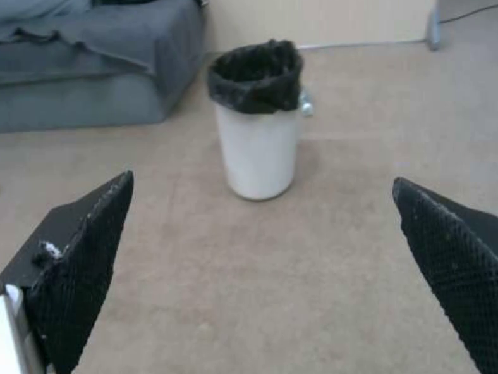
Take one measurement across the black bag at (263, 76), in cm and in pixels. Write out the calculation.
True span ≈ 21.6 cm
Edge pixels: (207, 76), (299, 76)
Span in the image = 299 - 207 = 92 px
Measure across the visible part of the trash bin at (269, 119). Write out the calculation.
True span ≈ 20.7 cm
Edge pixels: (217, 118), (299, 121)
Span in the image = √((299 - 217)² + (121 - 118)²) = 82 px
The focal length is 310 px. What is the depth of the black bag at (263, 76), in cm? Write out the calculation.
Depth = focal length · true span / span in the image = 310 · 21.6 / 92 = 72.8 cm
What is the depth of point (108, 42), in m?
1.14
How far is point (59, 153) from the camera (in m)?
1.20
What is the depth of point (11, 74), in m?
1.25
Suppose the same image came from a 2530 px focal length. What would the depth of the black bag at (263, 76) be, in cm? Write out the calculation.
Depth = focal length · true span / span in the image = 2530 · 21.6 / 92 = 594.0 cm
